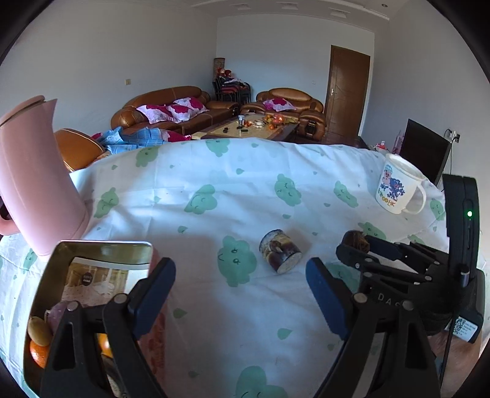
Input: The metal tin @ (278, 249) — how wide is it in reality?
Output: 3.3 cm.
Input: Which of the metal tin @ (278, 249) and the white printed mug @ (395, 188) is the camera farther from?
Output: The white printed mug.
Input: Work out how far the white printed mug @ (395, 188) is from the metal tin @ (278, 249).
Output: 27.6 cm.
